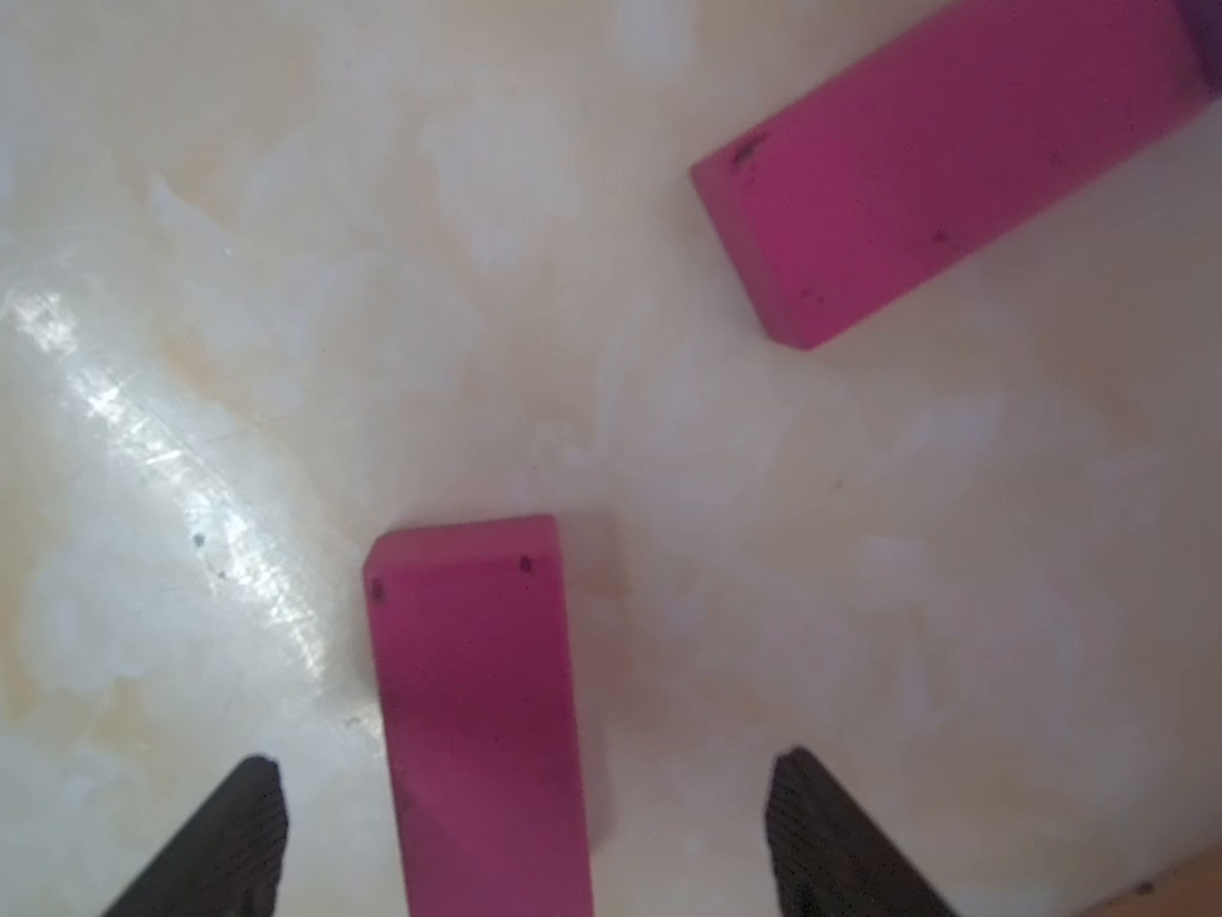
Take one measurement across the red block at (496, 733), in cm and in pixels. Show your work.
Real span ~ 2.8 cm
Endpoints: (386, 745), (575, 725)
Span in pixels = sqrt((575 - 386)**2 + (745 - 725)**2) = 190 px
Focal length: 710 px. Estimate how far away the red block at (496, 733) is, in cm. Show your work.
Depth = focal length * real span / span in pixels = 710 * 2.8 / 190 = 10.5 cm
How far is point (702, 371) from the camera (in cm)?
11.2
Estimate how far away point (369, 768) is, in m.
0.12
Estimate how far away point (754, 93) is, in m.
0.11
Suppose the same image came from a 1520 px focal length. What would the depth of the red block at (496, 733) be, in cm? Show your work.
Depth = focal length * real span / span in pixels = 1520 * 2.8 / 190 = 22.4 cm
